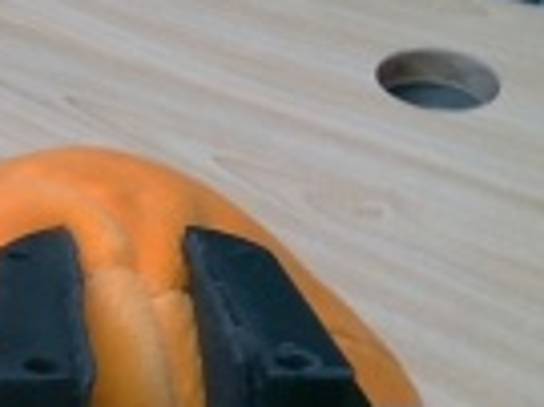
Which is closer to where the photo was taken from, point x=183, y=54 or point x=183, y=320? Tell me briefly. Comparing point x=183, y=54 and point x=183, y=320, the smaller distance from the camera belongs to point x=183, y=320.
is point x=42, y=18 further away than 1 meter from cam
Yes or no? no
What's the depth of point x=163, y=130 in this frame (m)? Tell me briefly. The distance between the lens and point x=163, y=130 is 0.356 meters.
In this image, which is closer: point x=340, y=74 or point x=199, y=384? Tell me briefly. In the depth comparison of point x=340, y=74 and point x=199, y=384, the closer one is point x=199, y=384.
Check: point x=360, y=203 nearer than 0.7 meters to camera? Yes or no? yes
